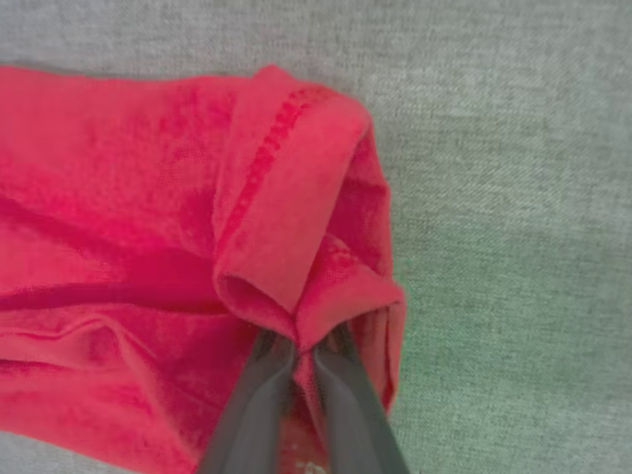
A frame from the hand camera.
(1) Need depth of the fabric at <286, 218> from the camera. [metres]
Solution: roughly 0.082 metres
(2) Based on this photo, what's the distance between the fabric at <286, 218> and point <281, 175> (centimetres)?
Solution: roughly 1.0 centimetres
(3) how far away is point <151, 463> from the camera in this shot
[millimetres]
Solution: roughly 121 millimetres
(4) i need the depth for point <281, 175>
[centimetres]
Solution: roughly 8.1 centimetres
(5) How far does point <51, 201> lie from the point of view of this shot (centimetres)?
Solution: roughly 10.6 centimetres
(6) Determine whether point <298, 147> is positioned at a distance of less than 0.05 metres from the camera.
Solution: nope
